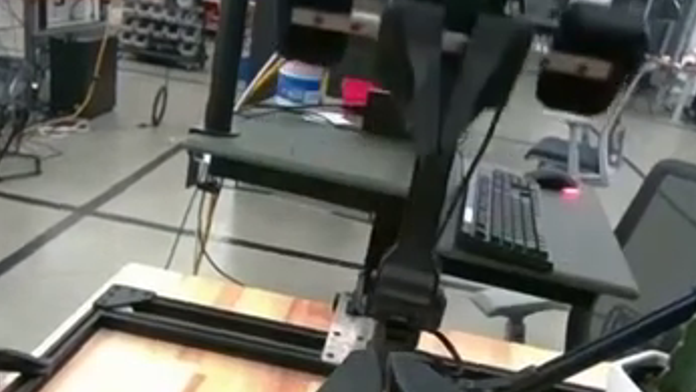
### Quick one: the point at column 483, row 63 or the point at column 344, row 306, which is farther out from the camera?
The point at column 344, row 306.

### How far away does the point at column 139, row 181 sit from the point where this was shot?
Around 352.8 cm.

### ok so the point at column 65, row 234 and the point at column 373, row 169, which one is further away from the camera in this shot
The point at column 65, row 234.

